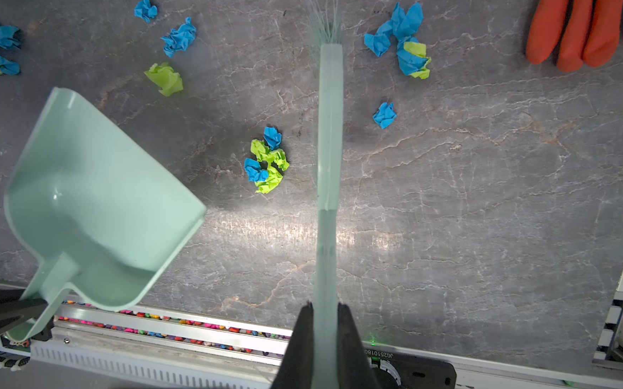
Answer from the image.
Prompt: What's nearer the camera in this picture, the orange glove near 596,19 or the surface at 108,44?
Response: The orange glove near 596,19

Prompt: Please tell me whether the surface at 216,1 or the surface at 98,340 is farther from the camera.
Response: The surface at 98,340

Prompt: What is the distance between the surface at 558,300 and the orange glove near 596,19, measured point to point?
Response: 26.1 centimeters

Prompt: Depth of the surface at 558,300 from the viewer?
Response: 25.6 centimeters

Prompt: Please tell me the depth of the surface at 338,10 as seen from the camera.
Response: 23.0 centimeters

